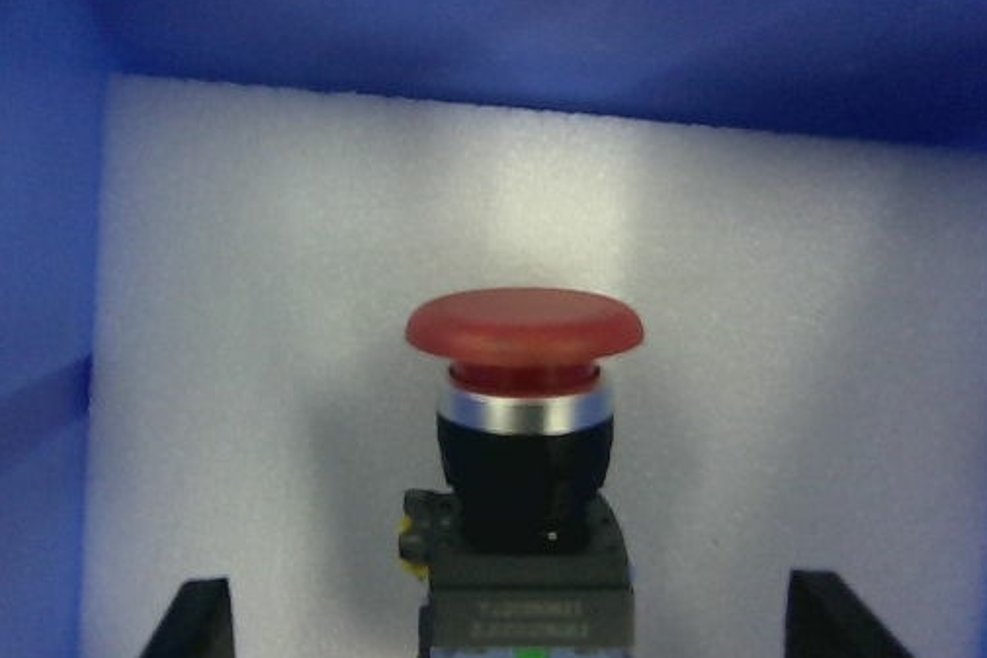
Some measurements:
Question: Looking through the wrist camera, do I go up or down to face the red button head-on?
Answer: up

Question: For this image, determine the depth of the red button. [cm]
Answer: 14.2

